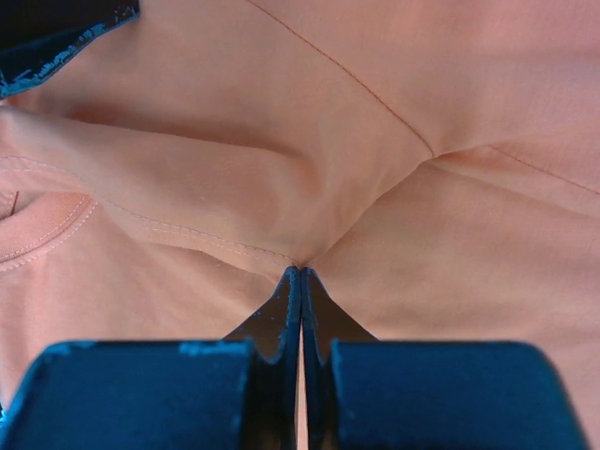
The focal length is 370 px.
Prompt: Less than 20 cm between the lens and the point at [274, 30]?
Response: Yes

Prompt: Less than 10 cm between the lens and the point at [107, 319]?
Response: No

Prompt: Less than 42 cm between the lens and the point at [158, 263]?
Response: Yes

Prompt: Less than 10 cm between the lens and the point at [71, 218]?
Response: No

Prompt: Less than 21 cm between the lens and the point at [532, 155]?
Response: Yes

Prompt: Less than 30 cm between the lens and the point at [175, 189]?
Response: Yes

